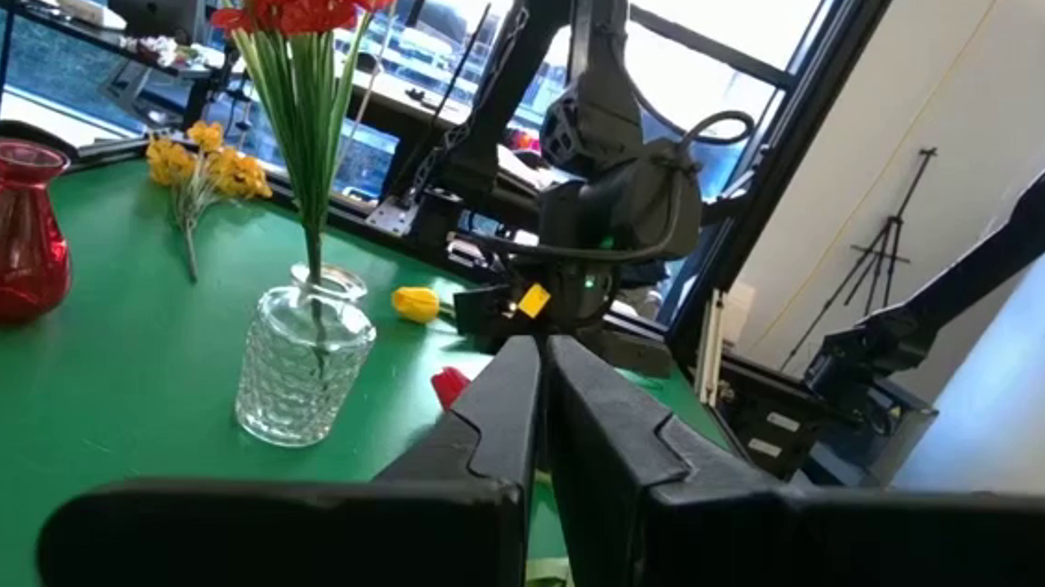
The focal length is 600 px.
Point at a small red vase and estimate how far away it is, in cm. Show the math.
Position in the image: (0, 254)
Endpoints: (0, 139), (0, 324)
Size in pixels = 324 - 139 = 185 px
Physical size ≈ 11.1 cm
Depth = focal length × physical size / size in pixels = 600 × 11.1 / 185 = 36.0 cm
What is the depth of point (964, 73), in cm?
295.2
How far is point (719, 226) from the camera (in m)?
0.79
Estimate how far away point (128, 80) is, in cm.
301.4
